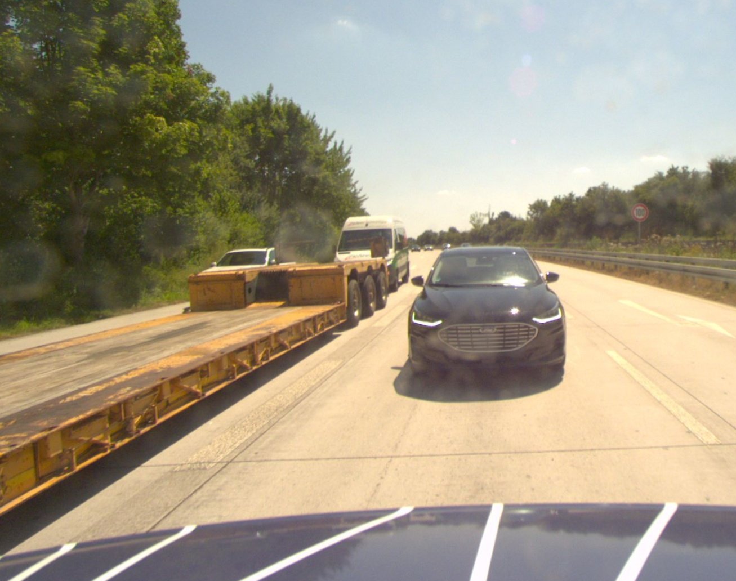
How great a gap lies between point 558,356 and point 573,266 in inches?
910

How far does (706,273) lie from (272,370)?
432 inches

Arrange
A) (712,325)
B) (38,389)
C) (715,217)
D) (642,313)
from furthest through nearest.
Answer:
(715,217)
(642,313)
(712,325)
(38,389)

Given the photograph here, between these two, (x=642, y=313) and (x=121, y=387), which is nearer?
(x=121, y=387)

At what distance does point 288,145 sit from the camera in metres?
37.1

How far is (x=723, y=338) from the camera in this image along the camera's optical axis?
7071 mm

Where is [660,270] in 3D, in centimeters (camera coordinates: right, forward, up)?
(946, 1489, 58)

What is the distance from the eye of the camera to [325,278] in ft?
31.0

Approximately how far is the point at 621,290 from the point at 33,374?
530 inches

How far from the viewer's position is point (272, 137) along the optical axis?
3645cm

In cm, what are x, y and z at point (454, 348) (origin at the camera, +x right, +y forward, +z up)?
(94, 539, -61)

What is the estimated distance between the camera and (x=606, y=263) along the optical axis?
68.9ft

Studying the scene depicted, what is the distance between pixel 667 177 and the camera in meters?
51.8

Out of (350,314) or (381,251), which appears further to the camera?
(381,251)

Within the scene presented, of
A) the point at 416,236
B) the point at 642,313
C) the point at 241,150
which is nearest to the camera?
the point at 642,313

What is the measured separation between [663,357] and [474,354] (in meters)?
3.09

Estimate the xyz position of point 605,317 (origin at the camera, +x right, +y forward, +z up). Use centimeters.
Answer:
(489, 984, -59)

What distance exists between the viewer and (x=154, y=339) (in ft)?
26.0

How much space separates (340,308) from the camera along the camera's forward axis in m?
9.34

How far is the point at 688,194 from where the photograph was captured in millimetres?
45153

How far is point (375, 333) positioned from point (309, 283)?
1565 millimetres

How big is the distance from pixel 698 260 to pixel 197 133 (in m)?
17.2

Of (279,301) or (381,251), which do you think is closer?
(279,301)
